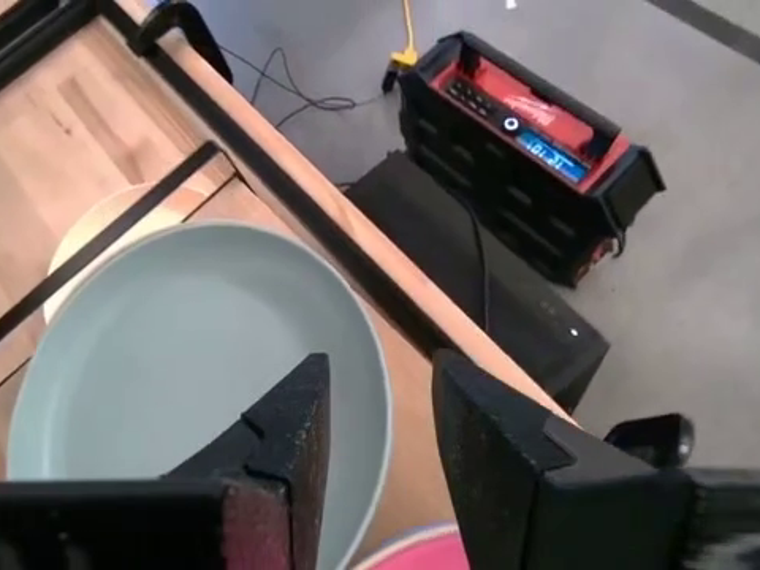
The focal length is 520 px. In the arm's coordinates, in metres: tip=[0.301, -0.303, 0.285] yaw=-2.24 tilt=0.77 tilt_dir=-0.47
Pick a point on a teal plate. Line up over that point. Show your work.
Teal plate: at (182, 380)
Going straight down, the gripper lands at: (418, 447)
Gap right in the image ≈ -0.111 m
Gap up in the image ≈ 0.028 m
Image right, in the arm's axes = (cos(yaw), sin(yaw)) = (cos(-2.24), sin(-2.24)) = (-0.620, -0.784)
Image up, in the arm's axes = (-sin(yaw), cos(yaw)) = (0.784, -0.620)
Move = gap right × image right + gap up × image up = -0.111 × (-0.620, -0.784) + 0.028 × (0.784, -0.620) = (0.091, 0.070) m
Goal = tip + move = (0.301, -0.303) + (0.091, 0.070) = (0.392, -0.233) m
Distance to move = √(0.091² + 0.070²) = 0.115 m
Lined up before the move (within 0.02 m)? 0.115 ≥ 0.02, so no
